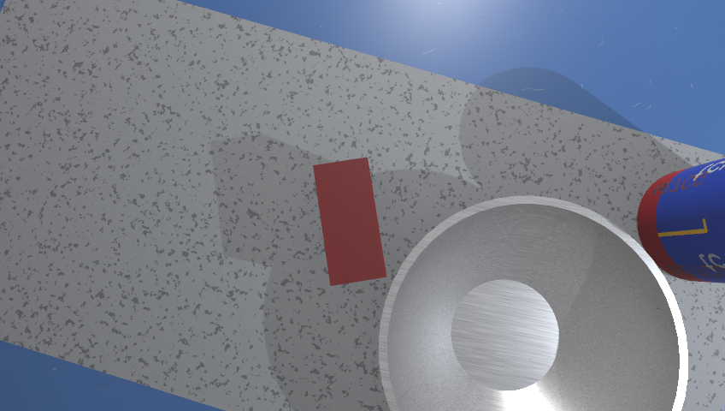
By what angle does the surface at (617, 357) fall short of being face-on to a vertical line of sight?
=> 41°
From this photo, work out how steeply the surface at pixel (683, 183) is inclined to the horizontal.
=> 90°
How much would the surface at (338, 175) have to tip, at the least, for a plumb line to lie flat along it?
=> 90°
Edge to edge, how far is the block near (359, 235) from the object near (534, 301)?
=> 4mm
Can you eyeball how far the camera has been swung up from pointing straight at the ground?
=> 7°
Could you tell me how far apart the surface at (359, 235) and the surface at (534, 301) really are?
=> 129mm
